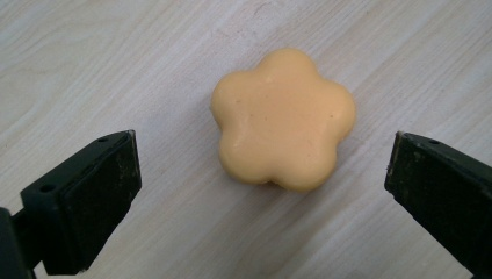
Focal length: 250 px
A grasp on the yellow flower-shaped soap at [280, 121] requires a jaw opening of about 5.5 cm.
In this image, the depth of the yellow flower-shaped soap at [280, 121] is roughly 10.2 cm.
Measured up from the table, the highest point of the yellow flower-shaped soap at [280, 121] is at 3.5 cm.
